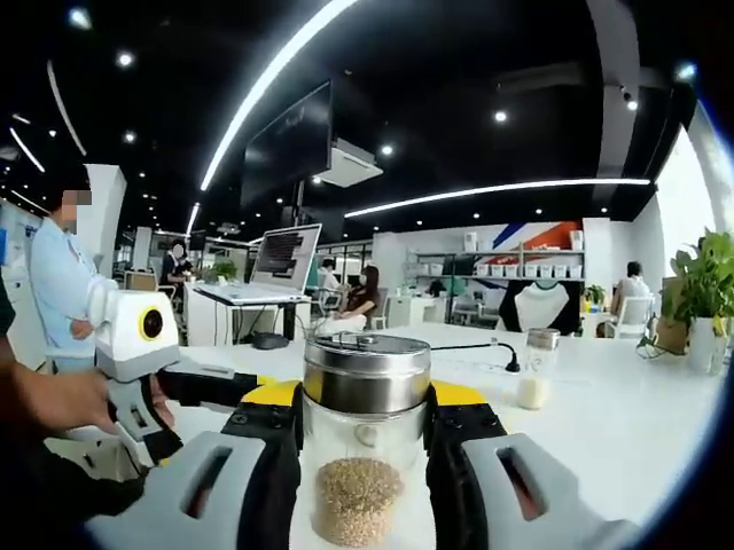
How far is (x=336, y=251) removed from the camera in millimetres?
6297

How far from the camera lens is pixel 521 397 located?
0.274 m

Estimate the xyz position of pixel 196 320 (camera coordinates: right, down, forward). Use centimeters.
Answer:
(-136.4, 37.6, 160.8)

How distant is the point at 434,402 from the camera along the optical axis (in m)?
0.085

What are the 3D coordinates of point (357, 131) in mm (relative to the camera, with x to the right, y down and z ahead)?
(-96, -1958, 2903)

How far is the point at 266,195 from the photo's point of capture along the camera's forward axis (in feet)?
2.751

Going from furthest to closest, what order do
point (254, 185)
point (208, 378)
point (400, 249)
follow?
point (400, 249), point (254, 185), point (208, 378)

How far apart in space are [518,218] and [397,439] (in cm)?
574.5

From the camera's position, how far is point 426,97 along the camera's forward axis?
6.962 ft

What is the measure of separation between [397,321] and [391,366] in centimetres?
351.8

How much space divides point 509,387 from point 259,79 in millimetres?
2404

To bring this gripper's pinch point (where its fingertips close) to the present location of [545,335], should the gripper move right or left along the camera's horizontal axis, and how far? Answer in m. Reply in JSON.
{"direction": "right", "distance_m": 0.240}

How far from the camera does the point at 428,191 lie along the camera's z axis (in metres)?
4.521

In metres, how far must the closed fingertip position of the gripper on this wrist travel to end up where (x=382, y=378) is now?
0.055

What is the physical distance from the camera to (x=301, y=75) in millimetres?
1866

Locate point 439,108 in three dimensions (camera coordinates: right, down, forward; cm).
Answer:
(88.1, -193.9, 224.3)

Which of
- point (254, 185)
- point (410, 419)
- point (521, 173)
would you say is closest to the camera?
point (410, 419)

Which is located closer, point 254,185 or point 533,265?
point 254,185

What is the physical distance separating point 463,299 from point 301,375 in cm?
468.9

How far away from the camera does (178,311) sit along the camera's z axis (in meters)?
2.767

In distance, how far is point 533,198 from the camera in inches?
154.64

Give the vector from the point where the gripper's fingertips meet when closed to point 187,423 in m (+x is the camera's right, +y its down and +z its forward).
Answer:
(-0.214, 0.116, 0.054)

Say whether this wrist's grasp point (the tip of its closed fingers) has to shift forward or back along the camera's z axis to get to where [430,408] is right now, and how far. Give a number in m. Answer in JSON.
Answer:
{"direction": "back", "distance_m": 0.040}

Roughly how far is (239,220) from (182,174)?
2.281 m

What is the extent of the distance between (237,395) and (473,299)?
16.699ft

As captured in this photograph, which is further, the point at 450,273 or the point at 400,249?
the point at 400,249

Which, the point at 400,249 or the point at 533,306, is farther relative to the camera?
the point at 400,249
